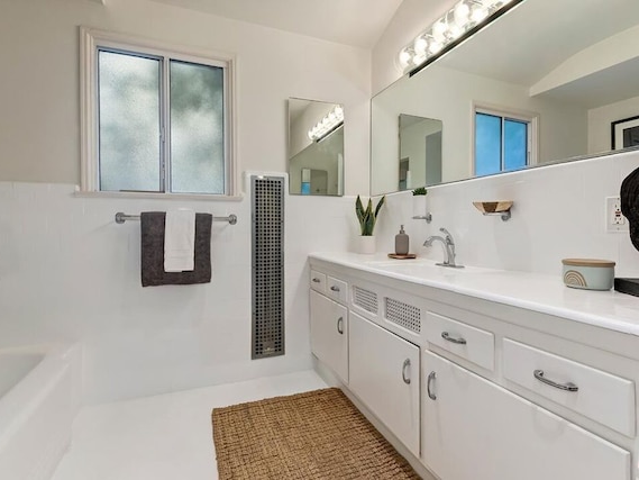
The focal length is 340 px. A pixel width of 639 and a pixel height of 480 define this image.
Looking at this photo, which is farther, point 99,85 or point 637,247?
point 99,85

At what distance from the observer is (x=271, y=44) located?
243 centimetres

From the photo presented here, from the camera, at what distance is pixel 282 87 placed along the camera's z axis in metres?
2.46

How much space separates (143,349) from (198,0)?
221 cm

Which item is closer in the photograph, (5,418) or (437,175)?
(5,418)

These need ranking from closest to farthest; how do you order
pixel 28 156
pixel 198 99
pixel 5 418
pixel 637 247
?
pixel 637 247, pixel 5 418, pixel 28 156, pixel 198 99

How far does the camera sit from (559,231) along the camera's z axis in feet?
4.44

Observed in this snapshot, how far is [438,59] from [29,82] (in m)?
2.35

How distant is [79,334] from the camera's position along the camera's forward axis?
2066 mm

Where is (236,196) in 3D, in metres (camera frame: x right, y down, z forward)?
(-0.55, -0.29, 2.33)

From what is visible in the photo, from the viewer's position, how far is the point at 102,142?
2157mm

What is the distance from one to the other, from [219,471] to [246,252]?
50.3 inches

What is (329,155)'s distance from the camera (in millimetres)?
2624

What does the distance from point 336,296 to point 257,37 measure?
6.06 ft

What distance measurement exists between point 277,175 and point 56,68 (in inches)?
54.1

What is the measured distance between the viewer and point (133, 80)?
2.22 m

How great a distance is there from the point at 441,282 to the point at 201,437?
1449 millimetres

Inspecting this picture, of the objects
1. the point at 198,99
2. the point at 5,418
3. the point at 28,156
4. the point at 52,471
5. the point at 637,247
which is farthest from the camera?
the point at 198,99

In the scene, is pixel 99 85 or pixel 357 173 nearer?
pixel 99 85

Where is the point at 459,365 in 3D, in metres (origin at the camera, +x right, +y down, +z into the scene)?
(0.48, 0.43, 1.14)

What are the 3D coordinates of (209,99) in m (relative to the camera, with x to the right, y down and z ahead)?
(-0.75, -0.96, 2.38)

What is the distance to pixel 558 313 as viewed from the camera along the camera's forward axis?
0.79m

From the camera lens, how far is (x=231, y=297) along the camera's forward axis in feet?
7.80
